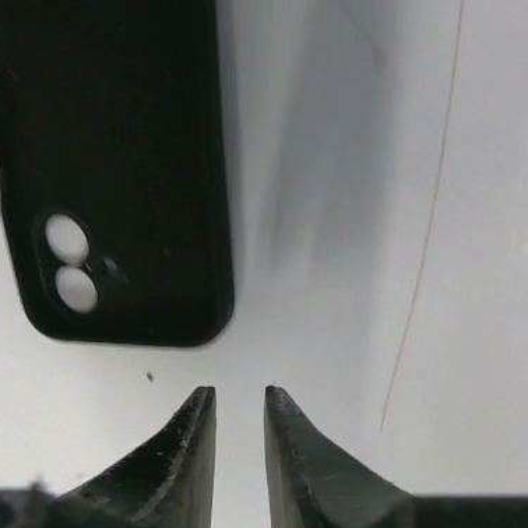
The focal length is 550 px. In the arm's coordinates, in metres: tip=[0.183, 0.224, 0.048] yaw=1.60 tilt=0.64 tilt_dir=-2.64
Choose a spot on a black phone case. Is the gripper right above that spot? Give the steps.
Black phone case: at (99, 90)
Spot straight below the gripper: (270, 344)
Offset right in the image: about -0.052 m
Offset up in the image: about 0.080 m
Image right, in the arm's axes = (cos(yaw), sin(yaw)) = (cos(1.60), sin(1.60)) = (-0.029, 1.000)
Image up, in the arm's axes = (-sin(yaw), cos(yaw)) = (-1.000, -0.029)
Move = offset right * image right + offset up * image up = -0.052 * (-0.029, 1.000) + 0.080 * (-1.000, -0.029) = (-0.078, -0.054) m
Target = tip + move = (0.183, 0.224) + (-0.078, -0.054) = (0.105, 0.170) m
Length of the move = sqrt((-0.078)^2 + (-0.054)^2) = 0.095 m
Lined up (within 0.02 m)? 0.095 >= 0.02, so no
